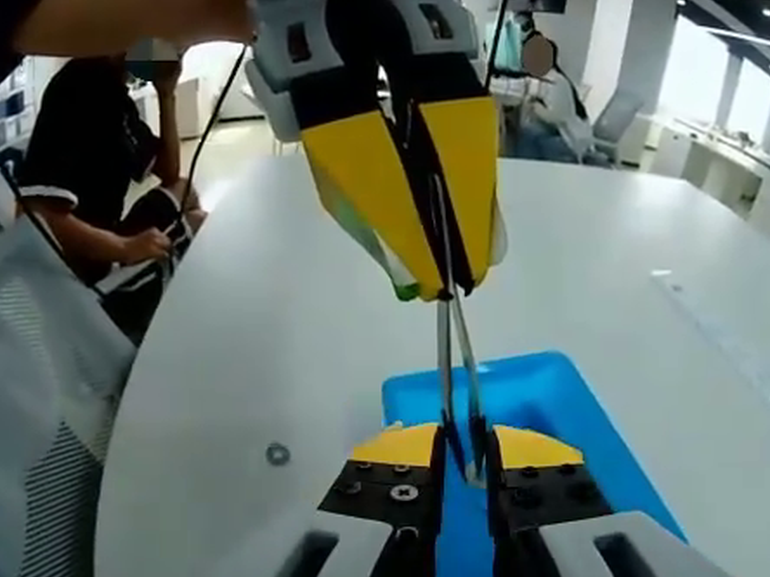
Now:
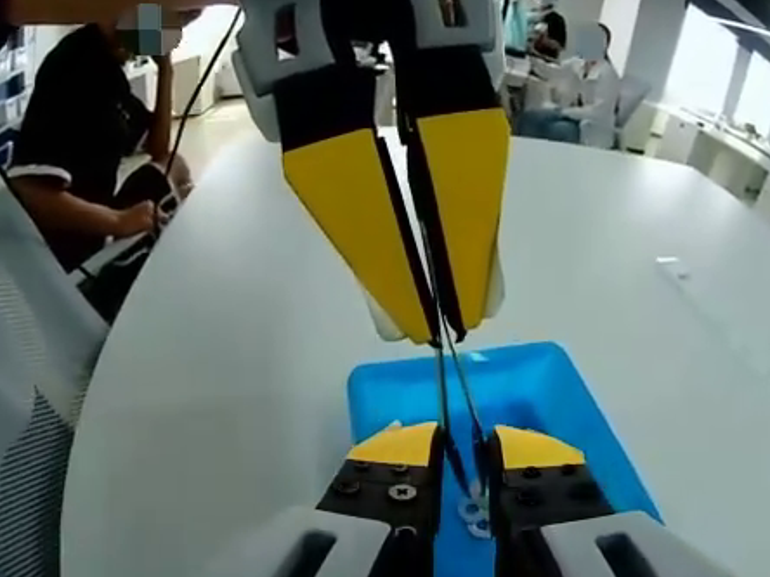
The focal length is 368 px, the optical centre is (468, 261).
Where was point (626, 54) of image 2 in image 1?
[618, 68]
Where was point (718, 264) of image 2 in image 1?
[712, 274]
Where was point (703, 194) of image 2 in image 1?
[696, 207]
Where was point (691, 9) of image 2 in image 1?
[681, 20]
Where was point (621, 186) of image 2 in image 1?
[616, 201]
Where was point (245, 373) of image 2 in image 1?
[271, 389]
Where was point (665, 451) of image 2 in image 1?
[664, 449]
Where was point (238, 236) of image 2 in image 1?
[254, 261]
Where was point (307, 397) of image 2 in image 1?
[333, 410]
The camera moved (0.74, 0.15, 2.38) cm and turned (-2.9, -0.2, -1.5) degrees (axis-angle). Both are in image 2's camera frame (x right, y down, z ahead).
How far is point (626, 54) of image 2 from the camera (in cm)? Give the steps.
Same point in image 1: (618, 68)
Lens distortion: too large to triangulate
Depth by eye ≈ 323.2 cm
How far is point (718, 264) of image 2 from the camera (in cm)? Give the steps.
Same point in image 1: (712, 274)
Lens distortion: too large to triangulate
Depth by eye ≈ 44.7 cm
